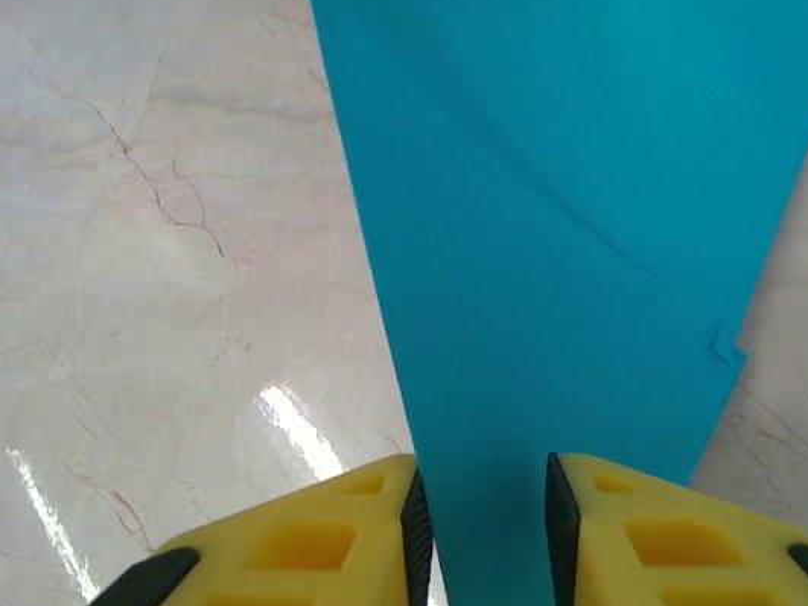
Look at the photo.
Q: in the gripper's own frame, how should the end effector translate to align with the paper near (x=609, y=197) (cm)? Count right and up as positive.
Answer:
(+2.5, +2.9)
Report the distance the paper near (x=609, y=197) lies ahead of the fingertips along the gripper's heading. Measure in cm.
Answer:
5.0
